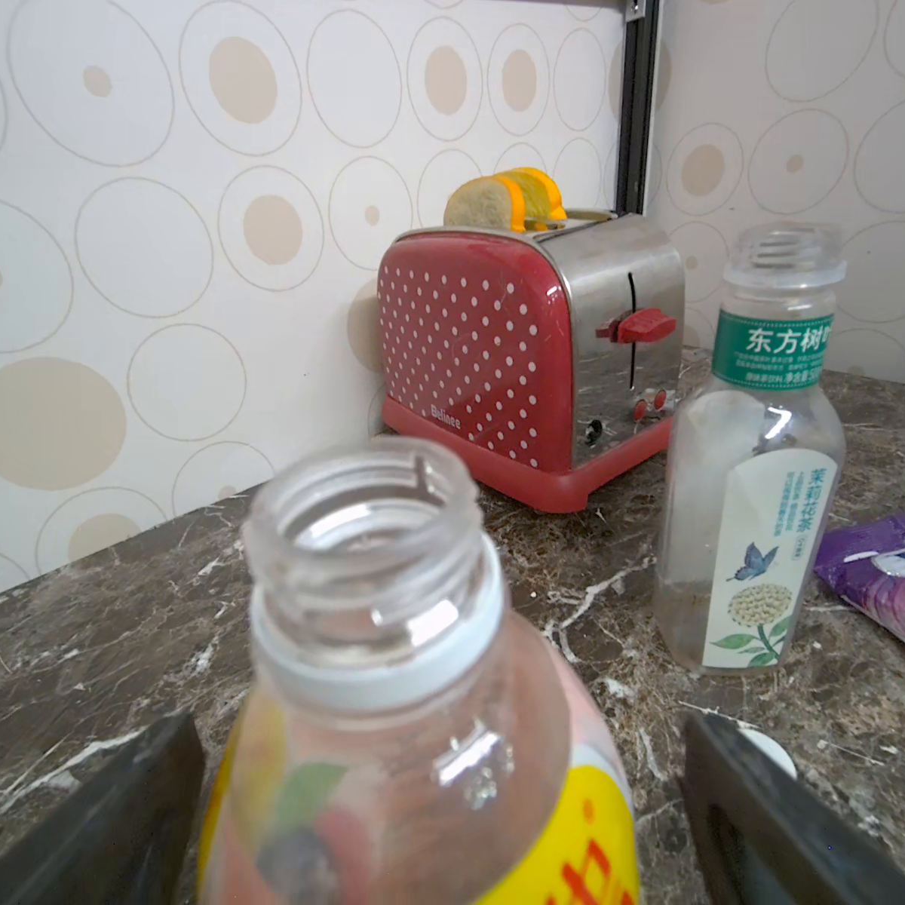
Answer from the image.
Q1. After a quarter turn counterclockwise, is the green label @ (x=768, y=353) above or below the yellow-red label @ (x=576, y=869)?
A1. Above

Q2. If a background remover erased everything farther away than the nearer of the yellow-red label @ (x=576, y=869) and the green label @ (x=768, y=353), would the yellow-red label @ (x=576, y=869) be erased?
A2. No

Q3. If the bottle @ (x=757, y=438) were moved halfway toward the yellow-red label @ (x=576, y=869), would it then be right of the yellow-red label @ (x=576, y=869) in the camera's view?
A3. Yes

